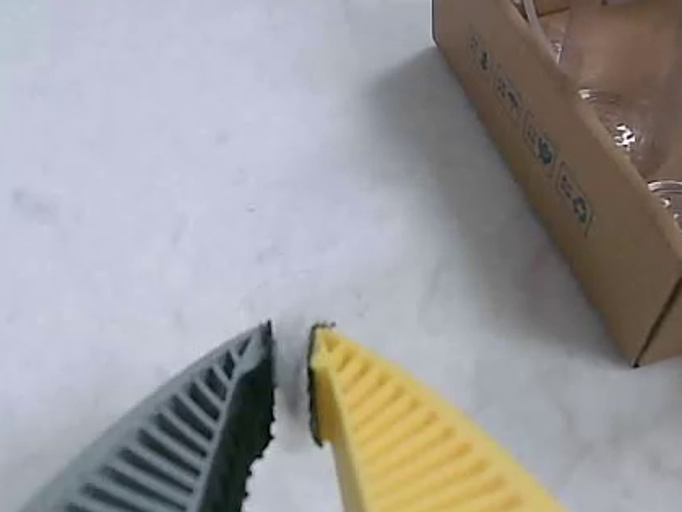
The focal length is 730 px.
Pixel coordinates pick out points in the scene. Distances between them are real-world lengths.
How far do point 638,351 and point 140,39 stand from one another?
0.264 m

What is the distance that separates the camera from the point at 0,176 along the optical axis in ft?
0.990

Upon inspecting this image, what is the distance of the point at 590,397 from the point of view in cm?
22.9

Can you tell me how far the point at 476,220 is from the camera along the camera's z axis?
0.897ft

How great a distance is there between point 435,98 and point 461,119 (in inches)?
0.67

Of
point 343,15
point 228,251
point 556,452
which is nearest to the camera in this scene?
point 556,452

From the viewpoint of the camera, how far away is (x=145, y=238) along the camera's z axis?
0.908 ft

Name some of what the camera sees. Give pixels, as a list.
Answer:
- cardboard box (569,184)

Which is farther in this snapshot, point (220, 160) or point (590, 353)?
point (220, 160)

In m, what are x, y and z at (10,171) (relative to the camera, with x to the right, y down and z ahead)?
(-0.138, -0.035, 0.303)

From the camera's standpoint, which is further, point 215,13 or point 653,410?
point 215,13

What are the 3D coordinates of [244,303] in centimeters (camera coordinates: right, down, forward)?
(-3.4, 1.6, 25.7)

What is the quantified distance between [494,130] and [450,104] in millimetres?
26

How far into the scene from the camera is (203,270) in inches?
10.49

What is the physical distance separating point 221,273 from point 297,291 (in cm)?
2.9

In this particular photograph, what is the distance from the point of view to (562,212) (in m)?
0.259

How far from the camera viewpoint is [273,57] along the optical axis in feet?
1.112

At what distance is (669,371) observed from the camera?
23.3 centimetres
